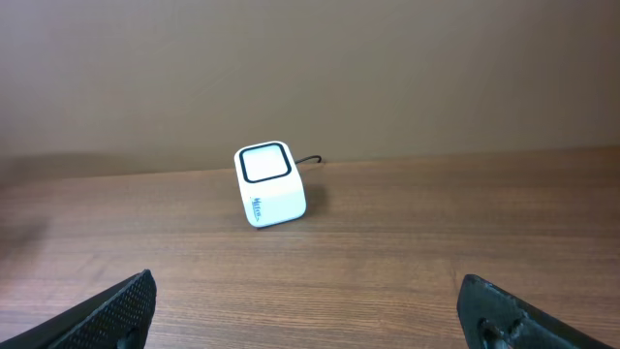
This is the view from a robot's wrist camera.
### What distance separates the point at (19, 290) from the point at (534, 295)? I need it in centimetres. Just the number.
60.6

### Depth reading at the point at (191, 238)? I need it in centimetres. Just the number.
46.2

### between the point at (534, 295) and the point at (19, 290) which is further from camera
point at (19, 290)

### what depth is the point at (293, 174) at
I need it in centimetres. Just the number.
46.6

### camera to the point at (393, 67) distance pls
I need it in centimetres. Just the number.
54.2

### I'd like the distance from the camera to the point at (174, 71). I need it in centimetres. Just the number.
61.0

